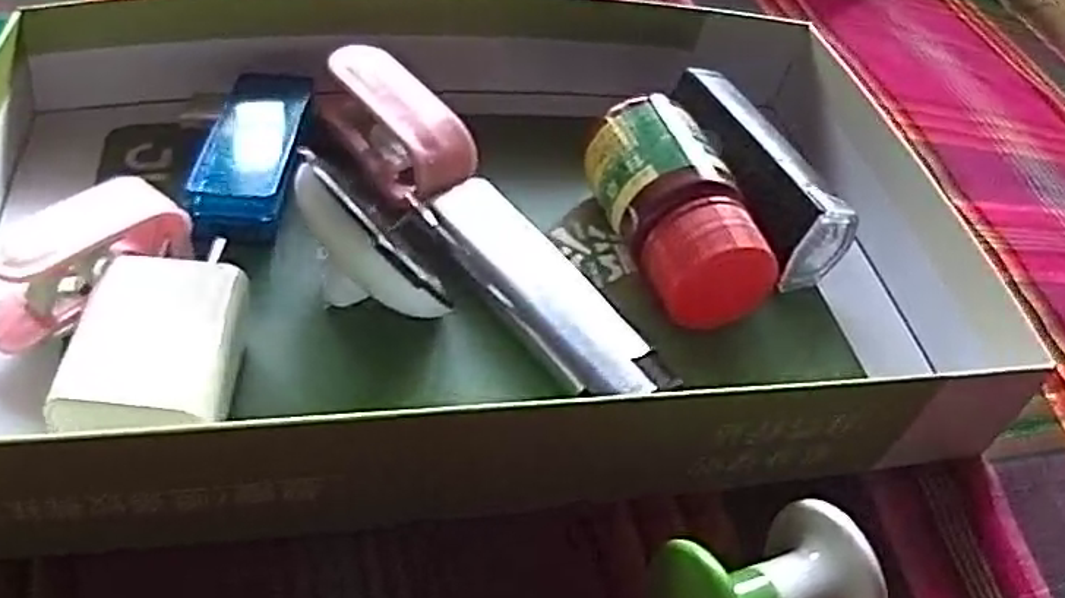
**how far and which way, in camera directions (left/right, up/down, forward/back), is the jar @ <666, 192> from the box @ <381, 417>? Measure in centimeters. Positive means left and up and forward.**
-4.5, 5.1, 6.9

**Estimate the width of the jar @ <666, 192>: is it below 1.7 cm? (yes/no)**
No

